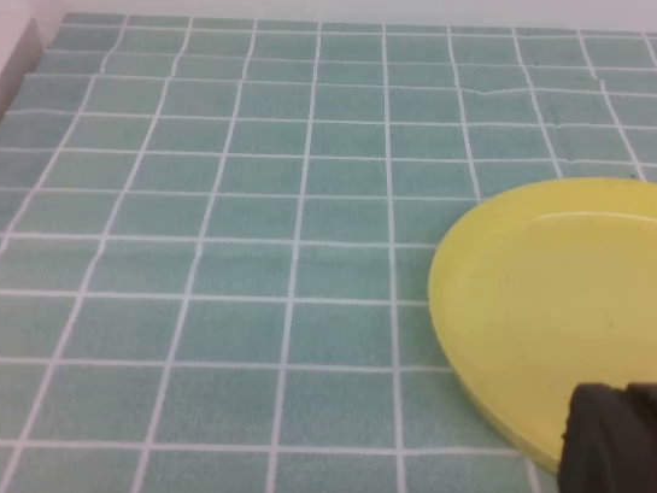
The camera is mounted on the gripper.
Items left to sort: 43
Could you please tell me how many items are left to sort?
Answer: 43 items
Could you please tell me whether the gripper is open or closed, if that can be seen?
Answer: Can't tell from this view.
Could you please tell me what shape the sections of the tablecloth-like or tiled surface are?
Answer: Four-sided, roughly rectangular.
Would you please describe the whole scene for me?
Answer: A grey-green surface with a grid of pale lines fills most of the view. A smooth yellow plate-like object rests on the right side, partly out of frame. Something dark is visible in the lower right corner.
Estimate the camera's range to the spot at pixel (450, 40).
Answer: The depth is 0.555 metres.
In this picture, how far from the camera is the yellow plate at (590, 305)?
Answer: I'd estimate 0.341 metres.
